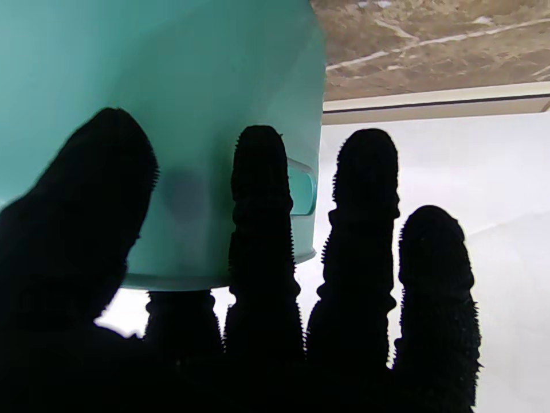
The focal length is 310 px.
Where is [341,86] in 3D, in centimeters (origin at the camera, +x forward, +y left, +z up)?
(33.8, -6.9, 12.6)

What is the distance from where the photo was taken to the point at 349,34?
248mm

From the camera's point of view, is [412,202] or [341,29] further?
[412,202]

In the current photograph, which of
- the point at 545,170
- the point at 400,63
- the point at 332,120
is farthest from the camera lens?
the point at 332,120

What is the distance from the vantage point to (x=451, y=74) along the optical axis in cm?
29.5

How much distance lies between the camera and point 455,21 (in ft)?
0.73

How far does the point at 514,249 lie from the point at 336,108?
25.0cm

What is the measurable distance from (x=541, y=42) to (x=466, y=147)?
5.99 inches

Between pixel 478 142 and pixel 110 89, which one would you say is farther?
pixel 478 142

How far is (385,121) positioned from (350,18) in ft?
0.71

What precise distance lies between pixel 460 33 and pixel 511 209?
0.691 ft

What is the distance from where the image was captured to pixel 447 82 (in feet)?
1.02

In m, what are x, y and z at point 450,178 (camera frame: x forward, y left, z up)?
(0.384, -0.204, 0.032)

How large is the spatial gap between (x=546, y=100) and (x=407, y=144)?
0.439 ft

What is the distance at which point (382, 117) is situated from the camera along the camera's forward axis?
417 millimetres

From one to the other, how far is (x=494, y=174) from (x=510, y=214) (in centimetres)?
4.6

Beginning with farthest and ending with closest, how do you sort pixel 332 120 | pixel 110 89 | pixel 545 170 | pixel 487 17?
1. pixel 332 120
2. pixel 545 170
3. pixel 487 17
4. pixel 110 89

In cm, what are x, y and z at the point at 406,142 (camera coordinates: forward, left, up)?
(40.9, -16.4, 8.0)

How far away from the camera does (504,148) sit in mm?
363

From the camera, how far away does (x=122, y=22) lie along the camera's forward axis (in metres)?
0.10

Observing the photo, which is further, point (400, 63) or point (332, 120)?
point (332, 120)

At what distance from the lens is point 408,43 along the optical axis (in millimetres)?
254

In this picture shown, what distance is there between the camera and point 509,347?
33.7 centimetres
